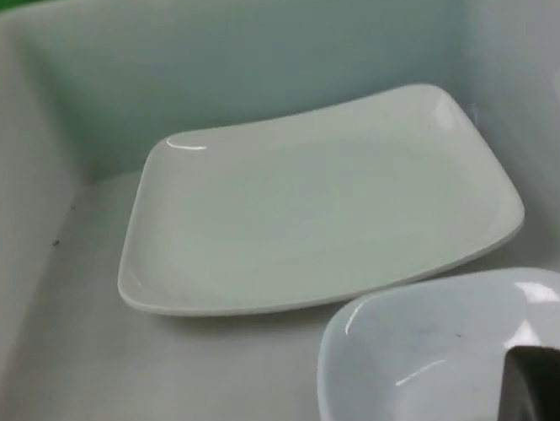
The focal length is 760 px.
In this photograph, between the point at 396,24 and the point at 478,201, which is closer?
the point at 478,201

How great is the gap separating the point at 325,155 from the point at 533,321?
24.9 cm

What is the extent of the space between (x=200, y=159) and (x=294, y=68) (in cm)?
10.4

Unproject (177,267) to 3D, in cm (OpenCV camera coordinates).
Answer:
(-6.2, 3.5, 46.1)

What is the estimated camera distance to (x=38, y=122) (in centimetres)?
56.1

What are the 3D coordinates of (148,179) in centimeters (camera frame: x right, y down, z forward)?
(-9.4, -2.2, 54.0)

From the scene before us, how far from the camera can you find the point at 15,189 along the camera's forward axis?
0.501 metres

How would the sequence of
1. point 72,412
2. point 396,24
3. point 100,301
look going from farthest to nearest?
point 396,24
point 100,301
point 72,412

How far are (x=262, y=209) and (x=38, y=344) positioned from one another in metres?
0.164

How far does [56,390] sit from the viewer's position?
0.411 metres

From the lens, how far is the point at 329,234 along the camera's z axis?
46.8 centimetres

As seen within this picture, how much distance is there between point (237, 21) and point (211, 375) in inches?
11.47

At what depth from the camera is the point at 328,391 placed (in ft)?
1.038

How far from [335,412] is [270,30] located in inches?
13.84

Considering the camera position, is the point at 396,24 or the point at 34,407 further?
the point at 396,24

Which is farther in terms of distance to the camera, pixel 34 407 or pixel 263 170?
pixel 263 170

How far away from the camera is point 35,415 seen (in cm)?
39.7

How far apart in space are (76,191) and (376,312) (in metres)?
0.334

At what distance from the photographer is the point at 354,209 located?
48.8cm

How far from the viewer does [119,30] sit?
57.6 centimetres

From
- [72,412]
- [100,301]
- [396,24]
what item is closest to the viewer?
[72,412]

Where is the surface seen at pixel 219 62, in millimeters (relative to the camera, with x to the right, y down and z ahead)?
(-47, -116, 591)

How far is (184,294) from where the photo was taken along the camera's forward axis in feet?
1.412
